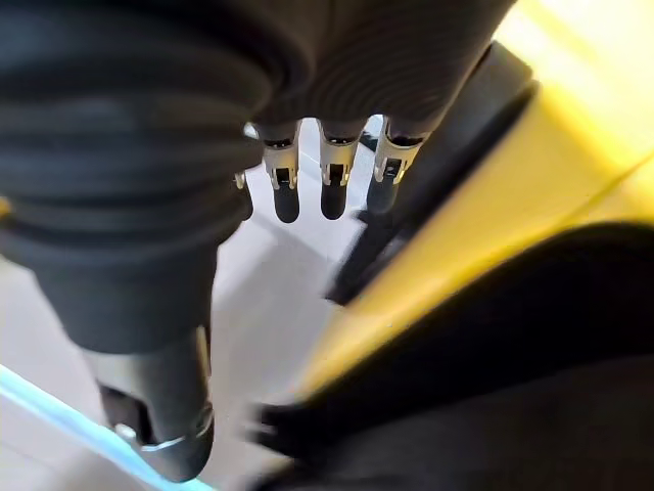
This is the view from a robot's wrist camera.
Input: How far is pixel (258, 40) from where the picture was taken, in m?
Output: 0.050 m
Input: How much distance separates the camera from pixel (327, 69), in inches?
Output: 2.8 in
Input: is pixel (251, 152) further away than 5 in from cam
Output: no
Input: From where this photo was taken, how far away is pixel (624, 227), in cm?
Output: 18.0 cm
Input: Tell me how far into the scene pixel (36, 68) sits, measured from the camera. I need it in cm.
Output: 3.8 cm
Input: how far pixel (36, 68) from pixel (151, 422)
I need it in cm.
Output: 7.7 cm
